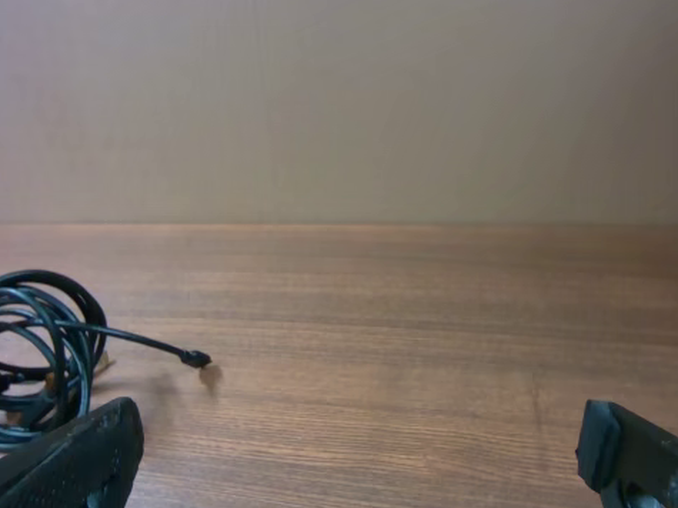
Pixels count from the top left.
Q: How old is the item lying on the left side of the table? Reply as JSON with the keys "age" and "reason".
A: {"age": null, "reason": "The photo can't show how old it is."}
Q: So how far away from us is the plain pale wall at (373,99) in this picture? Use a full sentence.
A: The plain pale wall at (373,99) lies at roughly 56 cm from the camera.
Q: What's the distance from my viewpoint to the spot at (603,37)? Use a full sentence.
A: From the lens, the spot at (603,37) is about 48 cm away.
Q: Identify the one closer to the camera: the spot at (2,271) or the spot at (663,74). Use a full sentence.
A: Of the spot at (2,271) and the spot at (663,74), the lower depth value goes to the spot at (663,74).
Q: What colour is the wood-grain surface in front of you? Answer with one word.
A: Brown
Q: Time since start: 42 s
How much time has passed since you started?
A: 42 seconds
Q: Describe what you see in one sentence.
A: A coiled dark cable lies at the left of a brown wood-grain surface in front of a plain pale wall, with my dark gripper fingers at the lower corners.
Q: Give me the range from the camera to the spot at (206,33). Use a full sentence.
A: The spot at (206,33) is at a depth of 56 cm.
